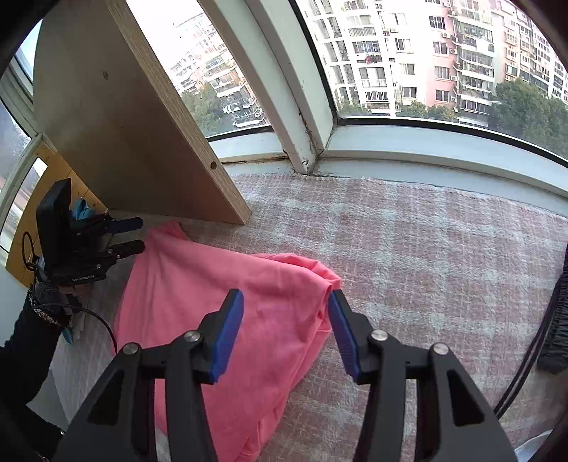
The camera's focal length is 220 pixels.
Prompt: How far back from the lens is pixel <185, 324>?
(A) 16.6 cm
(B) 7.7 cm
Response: A

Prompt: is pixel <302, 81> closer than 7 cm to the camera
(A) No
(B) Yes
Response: A

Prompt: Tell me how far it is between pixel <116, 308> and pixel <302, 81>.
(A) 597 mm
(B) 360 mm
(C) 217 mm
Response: B

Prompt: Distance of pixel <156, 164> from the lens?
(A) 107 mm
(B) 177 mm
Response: B

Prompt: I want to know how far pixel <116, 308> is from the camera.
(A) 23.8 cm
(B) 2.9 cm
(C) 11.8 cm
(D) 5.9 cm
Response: A

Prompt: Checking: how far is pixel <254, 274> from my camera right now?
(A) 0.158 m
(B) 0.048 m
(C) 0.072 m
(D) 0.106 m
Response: A

